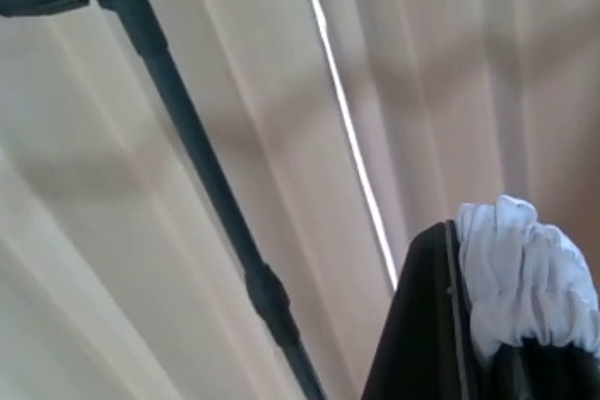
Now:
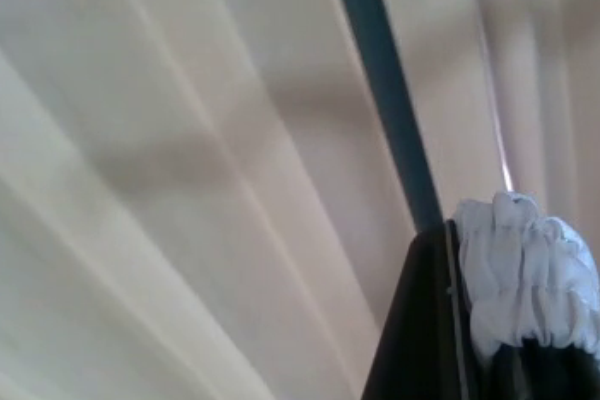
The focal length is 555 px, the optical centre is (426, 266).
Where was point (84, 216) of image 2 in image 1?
[12, 212]
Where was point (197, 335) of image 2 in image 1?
[107, 324]
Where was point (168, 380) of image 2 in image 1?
[81, 363]
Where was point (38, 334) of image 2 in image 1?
out of view
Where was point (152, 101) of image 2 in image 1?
[72, 126]
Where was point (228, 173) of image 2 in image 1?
[135, 187]
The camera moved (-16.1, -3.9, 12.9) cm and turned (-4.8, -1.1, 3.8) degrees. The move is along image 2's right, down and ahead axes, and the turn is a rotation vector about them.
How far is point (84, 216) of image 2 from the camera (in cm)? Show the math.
In image 1: (12, 212)
Lens distortion: too large to triangulate
Depth ≈ 53.0 cm
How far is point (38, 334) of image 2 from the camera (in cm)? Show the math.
In image 1: out of view, so can't triangulate
Depth ≈ 60.5 cm
